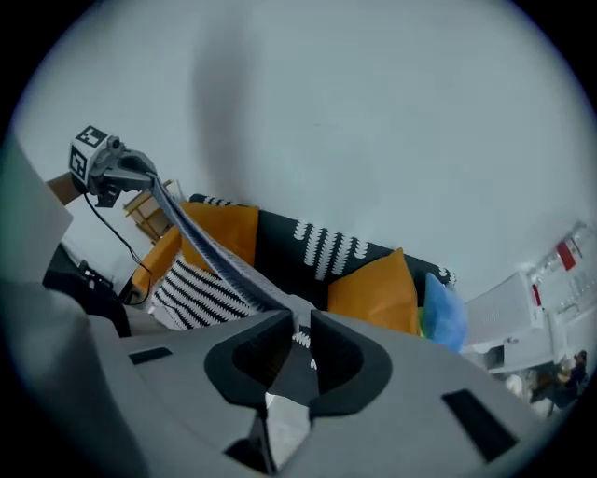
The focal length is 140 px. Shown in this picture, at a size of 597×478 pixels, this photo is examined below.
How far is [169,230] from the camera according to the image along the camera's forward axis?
29.92 inches

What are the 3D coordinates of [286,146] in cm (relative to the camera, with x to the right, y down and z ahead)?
(-4.3, -30.9, 42.0)

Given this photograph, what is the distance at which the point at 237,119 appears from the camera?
395mm

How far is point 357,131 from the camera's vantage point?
1.028ft

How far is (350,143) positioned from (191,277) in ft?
3.285

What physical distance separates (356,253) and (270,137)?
549 mm

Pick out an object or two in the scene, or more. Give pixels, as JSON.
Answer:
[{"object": "cloth", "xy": [210, 247]}]

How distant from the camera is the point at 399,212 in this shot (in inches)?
16.73

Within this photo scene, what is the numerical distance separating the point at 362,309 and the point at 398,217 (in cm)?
34.8

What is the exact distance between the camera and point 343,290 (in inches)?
22.22

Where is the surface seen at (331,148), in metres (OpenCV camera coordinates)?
(0.096, -0.270, 0.377)

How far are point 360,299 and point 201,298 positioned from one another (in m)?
0.789

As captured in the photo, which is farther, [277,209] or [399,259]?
[277,209]

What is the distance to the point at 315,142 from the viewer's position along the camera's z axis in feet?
1.246

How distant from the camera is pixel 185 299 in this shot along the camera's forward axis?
639 mm

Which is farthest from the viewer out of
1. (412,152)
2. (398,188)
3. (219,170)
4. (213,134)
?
(219,170)

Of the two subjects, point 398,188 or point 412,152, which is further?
point 398,188

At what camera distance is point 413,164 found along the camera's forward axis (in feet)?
1.005
